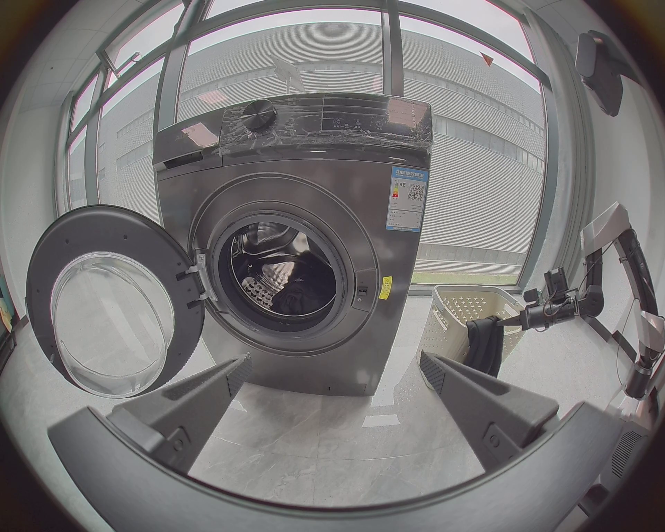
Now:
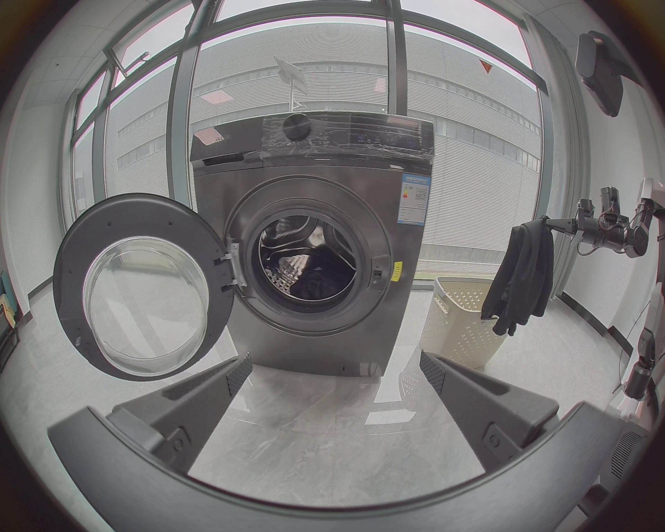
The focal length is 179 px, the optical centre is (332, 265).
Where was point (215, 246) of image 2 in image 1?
[177, 259]
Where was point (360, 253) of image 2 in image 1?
[340, 266]
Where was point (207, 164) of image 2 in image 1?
[170, 166]
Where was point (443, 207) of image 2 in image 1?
[442, 205]
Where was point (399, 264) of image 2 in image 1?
[388, 279]
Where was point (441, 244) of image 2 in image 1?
[441, 244]
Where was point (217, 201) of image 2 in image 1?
[180, 207]
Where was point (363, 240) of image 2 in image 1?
[344, 251]
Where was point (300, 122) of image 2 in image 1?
[262, 108]
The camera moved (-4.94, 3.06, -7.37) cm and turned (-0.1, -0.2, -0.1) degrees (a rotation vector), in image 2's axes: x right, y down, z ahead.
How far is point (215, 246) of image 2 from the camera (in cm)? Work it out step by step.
Match in image 1: (177, 259)
Lens distortion: too large to triangulate
Depth ~ 38.8 cm
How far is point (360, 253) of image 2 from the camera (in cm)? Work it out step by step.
Match in image 1: (340, 266)
Lens distortion: small
Corrected for the turn = (340, 266) rotated by (0.1, 0.2, 0.1) degrees = (341, 266)
Disparity in x = 341 - 360 = -19 px
Pixels from centre = 341 - 332 = 9 px
Depth = (focal length * move right - pixels from centre * move ahead) / disparity = (179 * (-4.94) - 9 * (-7.37)) / (-19) = (-884.26 - (-66.33)) / (-19) = -817.93 / (-19) = 43.0 cm
